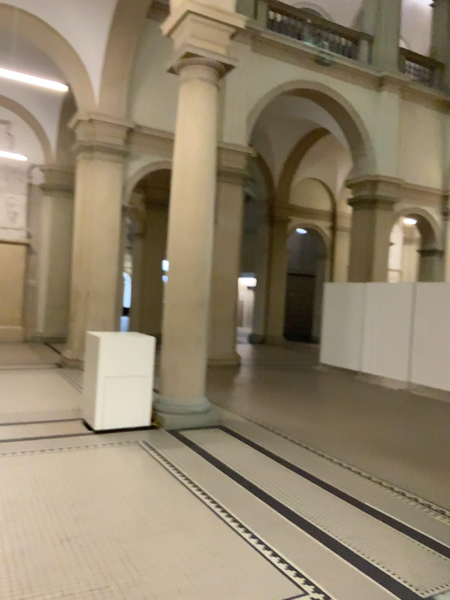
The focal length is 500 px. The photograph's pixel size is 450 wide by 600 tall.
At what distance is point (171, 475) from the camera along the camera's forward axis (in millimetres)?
4020

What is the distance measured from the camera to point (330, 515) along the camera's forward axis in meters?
3.45

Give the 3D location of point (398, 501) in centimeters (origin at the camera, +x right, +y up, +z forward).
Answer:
(129, -152, 376)

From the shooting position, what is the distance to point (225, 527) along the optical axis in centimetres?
321

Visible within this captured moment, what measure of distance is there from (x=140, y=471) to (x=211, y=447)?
0.86 meters

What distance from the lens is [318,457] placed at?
15.3 feet

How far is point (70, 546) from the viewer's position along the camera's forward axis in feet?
9.46

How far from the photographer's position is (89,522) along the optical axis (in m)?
3.17

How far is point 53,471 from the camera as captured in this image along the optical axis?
400cm

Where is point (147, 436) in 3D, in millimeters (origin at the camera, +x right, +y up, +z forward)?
(-777, -1367, 4992)

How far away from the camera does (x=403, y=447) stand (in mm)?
4977

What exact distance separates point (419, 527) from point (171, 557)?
1689 millimetres

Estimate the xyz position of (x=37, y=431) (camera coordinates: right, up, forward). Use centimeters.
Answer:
(-181, -128, 482)

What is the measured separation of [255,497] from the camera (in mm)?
3701
